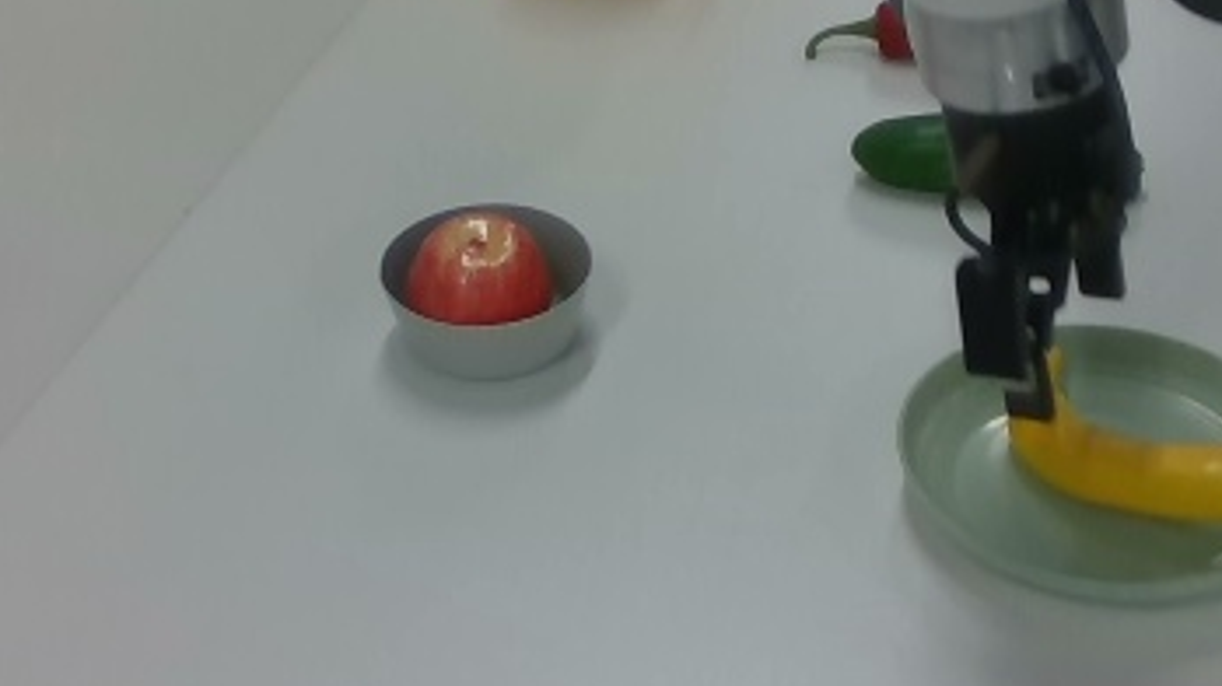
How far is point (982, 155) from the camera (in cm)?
91.6
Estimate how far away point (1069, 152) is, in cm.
90.2
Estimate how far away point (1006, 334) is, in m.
0.93
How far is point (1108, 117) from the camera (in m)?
0.91
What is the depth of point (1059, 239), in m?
0.94
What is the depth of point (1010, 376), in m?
0.94
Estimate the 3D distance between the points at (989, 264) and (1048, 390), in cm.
8.2
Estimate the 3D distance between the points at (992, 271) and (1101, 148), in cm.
6.9
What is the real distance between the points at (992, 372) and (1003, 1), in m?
0.18
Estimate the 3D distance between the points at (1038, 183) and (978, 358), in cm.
8.4
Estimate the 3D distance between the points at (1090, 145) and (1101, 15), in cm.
6.2
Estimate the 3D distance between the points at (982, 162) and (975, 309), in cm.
6.4
